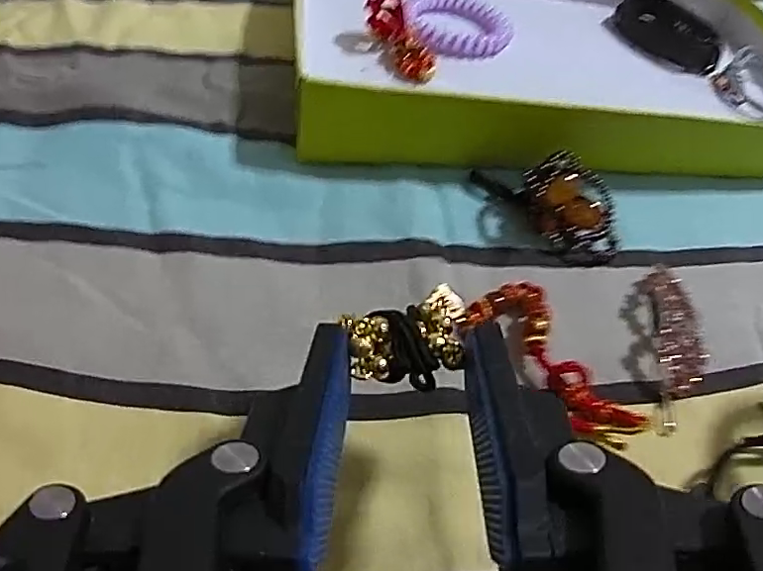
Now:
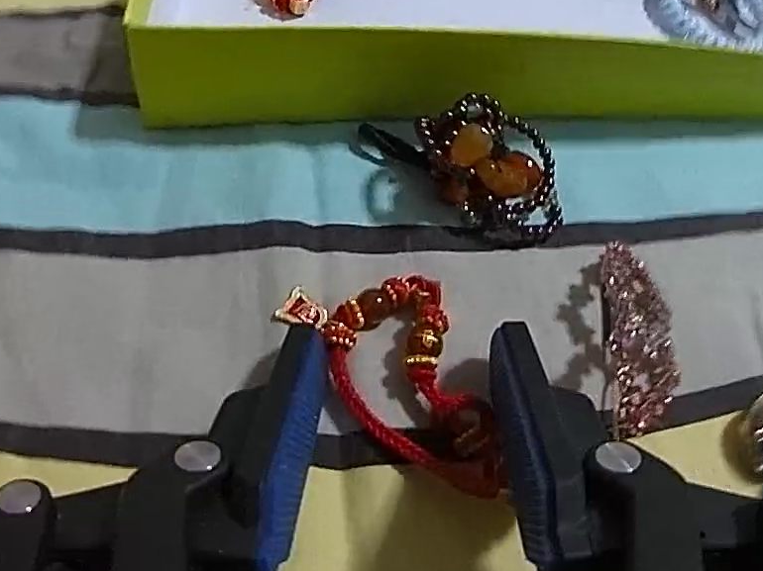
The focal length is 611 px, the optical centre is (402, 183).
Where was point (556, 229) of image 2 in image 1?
[615, 253]
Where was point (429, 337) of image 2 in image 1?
[540, 324]
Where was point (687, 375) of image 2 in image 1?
[712, 360]
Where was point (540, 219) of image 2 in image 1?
[603, 246]
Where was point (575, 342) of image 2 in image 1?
[632, 334]
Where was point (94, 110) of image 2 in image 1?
[250, 143]
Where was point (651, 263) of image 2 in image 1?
[683, 281]
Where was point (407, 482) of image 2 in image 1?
hidden
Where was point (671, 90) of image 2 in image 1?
[696, 153]
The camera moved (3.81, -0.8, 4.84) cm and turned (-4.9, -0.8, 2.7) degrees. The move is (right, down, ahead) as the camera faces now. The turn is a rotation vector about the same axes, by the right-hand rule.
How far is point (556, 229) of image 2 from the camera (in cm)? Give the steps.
In image 1: (615, 253)
Lens distortion: too large to triangulate
Depth ≈ 15.5 cm
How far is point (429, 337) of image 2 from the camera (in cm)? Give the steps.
In image 1: (540, 324)
Lens distortion: small
Corrected for the turn = (540, 324) rotated by (4.9, 0.8, -2.7) degrees = (552, 264)
Shift in x = 552 − 429 = 123 px
Pixels from centre = 552 − 402 = 150 px
Depth = (focal length × move right − pixels from centre × move ahead) / shift = (611 × 3.81 − 150 × 4.84) / 123 = (2327.91 − 726) / 123 = 1601.91 / 123 = 13.0 cm
